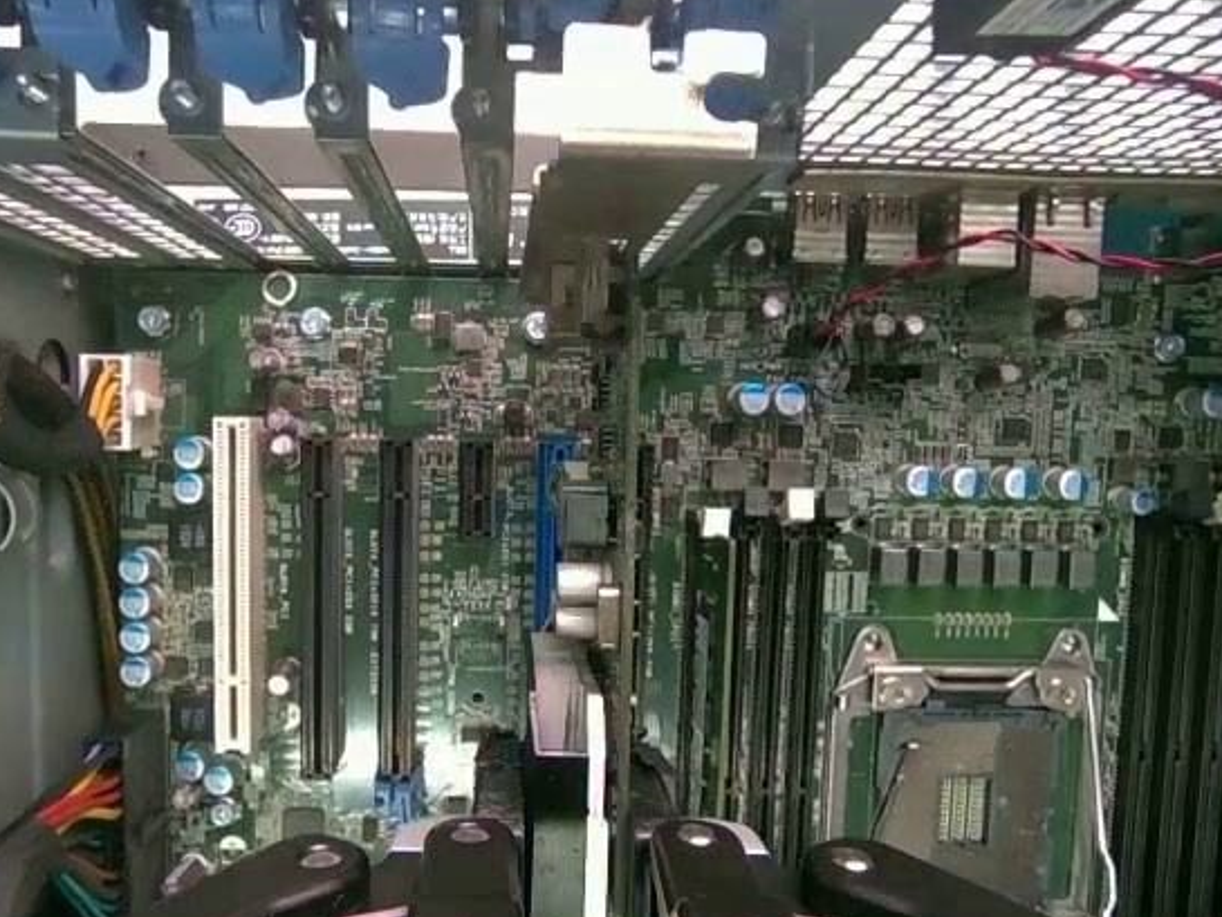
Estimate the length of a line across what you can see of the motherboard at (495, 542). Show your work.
Real size ~ 27.6 cm
Opposite edges: (123, 516), (1134, 589)
Apparent size = sqrt((1134 - 123)**2 + (589 - 516)**2) = 1014 px
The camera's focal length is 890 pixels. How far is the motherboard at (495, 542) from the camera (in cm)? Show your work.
Depth = focal length * real size / apparent size = 890 * 27.6 / 1014 = 24.2 cm
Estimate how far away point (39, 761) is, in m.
0.209
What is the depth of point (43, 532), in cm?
21.1
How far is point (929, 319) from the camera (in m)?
0.233
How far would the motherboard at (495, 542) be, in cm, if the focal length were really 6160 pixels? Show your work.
Depth = focal length * real size / apparent size = 6160 * 27.6 / 1014 = 167.7 cm
